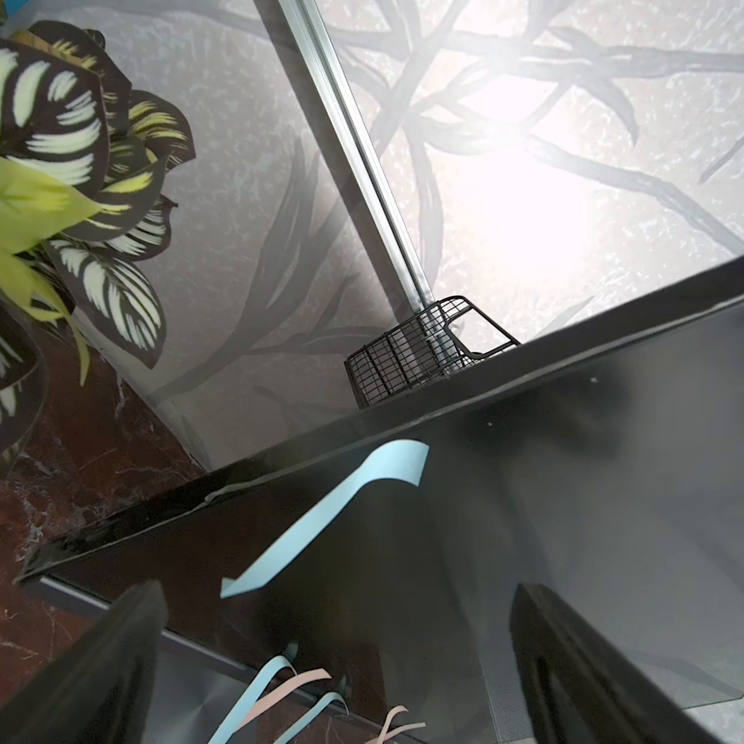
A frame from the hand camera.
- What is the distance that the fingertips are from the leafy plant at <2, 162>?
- around 16.5 cm
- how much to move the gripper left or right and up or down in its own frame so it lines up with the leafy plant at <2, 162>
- 11.0 cm left, then 8.3 cm up
